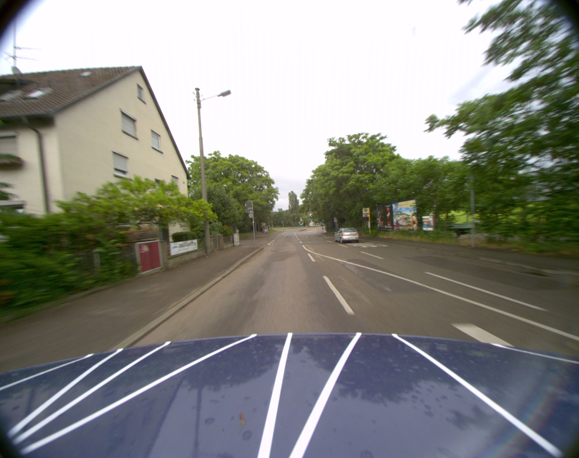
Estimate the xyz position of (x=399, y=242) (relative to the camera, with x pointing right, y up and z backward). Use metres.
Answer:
(8.95, -0.92, -16.75)

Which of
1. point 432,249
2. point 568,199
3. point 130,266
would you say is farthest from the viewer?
point 432,249

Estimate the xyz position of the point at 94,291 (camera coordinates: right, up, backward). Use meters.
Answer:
(-5.27, -1.61, -5.48)

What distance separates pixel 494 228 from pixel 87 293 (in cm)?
1540

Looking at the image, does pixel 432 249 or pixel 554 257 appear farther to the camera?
pixel 432 249

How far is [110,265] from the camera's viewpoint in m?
6.07

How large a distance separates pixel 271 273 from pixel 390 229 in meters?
16.3

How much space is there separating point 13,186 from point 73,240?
619 cm

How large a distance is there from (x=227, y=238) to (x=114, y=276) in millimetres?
11270

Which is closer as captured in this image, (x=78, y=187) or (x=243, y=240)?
(x=78, y=187)

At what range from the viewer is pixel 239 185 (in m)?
33.3

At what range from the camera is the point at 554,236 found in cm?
768

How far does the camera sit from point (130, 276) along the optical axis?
6.73m

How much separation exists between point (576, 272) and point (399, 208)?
12.6m

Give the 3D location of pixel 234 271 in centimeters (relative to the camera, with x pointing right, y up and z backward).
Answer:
(-225, -161, -810)

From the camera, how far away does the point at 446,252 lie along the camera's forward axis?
424 inches

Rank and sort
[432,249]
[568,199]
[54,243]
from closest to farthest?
[54,243] < [568,199] < [432,249]

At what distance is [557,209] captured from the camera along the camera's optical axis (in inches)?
324

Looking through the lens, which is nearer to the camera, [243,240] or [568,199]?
[568,199]

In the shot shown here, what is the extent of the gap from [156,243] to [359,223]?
81.5 ft

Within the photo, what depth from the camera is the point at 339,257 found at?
11564 mm

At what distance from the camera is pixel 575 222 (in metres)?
6.78

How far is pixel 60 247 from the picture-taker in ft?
17.2
